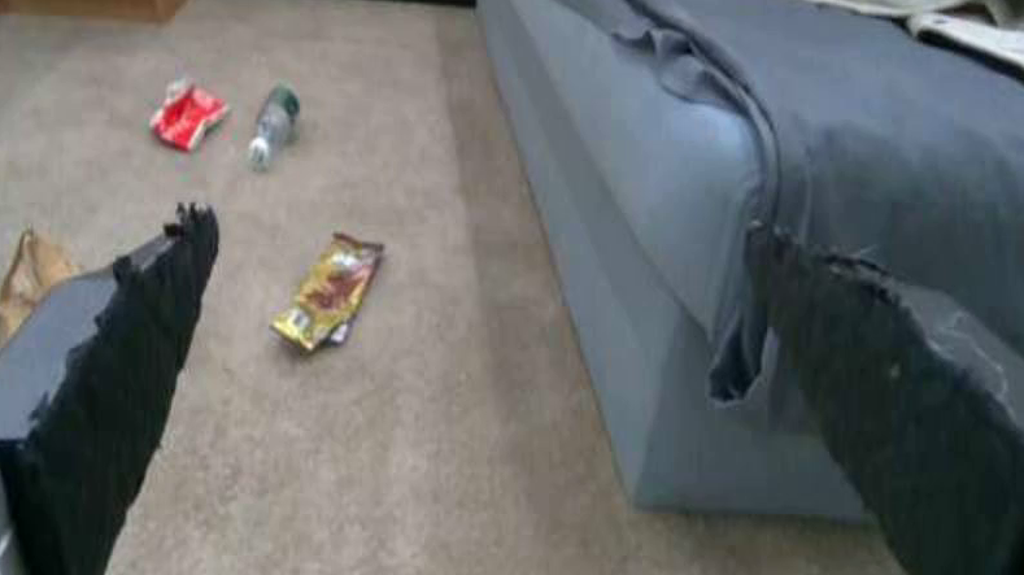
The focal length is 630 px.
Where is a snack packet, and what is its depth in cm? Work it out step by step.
Location: (327, 300)
Opposite edges: (308, 273), (358, 309)
Span in pixels = sqrt((358 - 308)^2 + (309 - 273)^2) = 62 px
True span: about 7.9 cm
Distance = focal length * true span / span in pixels = 630 * 7.9 / 62 = 80.3 cm
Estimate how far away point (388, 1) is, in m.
1.883
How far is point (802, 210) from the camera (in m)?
0.425
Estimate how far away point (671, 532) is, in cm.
58.6
